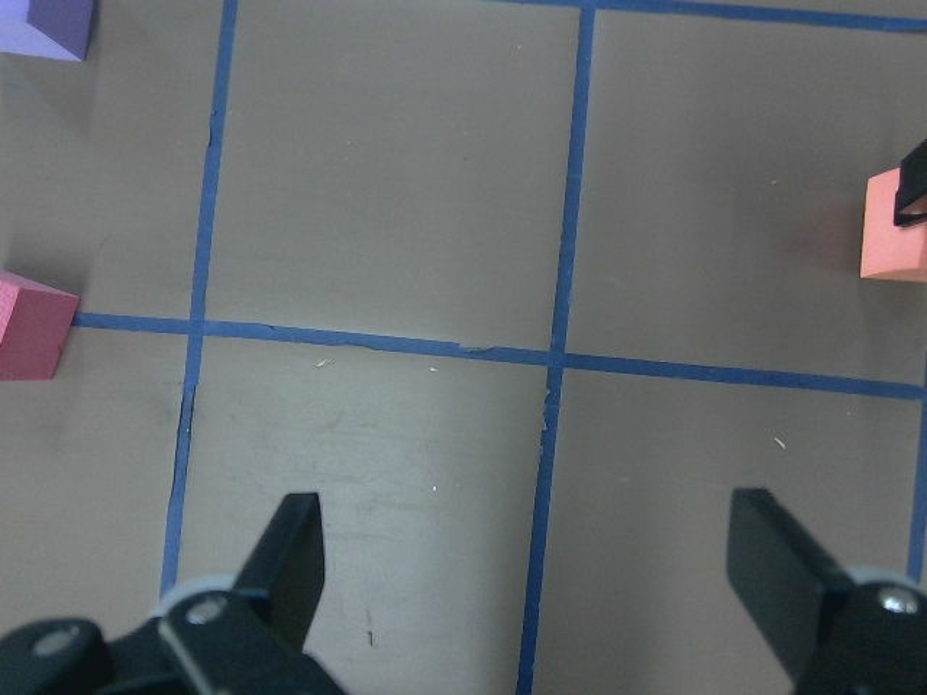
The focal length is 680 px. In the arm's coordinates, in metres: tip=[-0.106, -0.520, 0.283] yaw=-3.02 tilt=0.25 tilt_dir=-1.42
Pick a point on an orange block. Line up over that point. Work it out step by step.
Orange block: pixel (892, 249)
Where the gripper would land: (508, 425)
Offset right in the picture ~ 0.221 m
Offset up in the picture ~ 0.101 m
Picture right, in the arm's axes = (cos(yaw), sin(yaw)) = (cos(-3.02), sin(-3.02)) = (-0.993, -0.121)
Picture up, in the arm's axes = (-sin(yaw), cos(yaw)) = (0.121, -0.993)
Move = offset right * picture right + offset up * picture up = 0.221 * (-0.993, -0.121) + 0.101 * (0.121, -0.993) = (-0.207, -0.127) m
Goal = tip + move = (-0.106, -0.520) + (-0.207, -0.127) = (-0.313, -0.647) m
Length of the move = sqrt((-0.207)**2 + (-0.127)**2) = 0.243 m
Already lined up (within 0.02 m)? 0.243 >= 0.02, so no
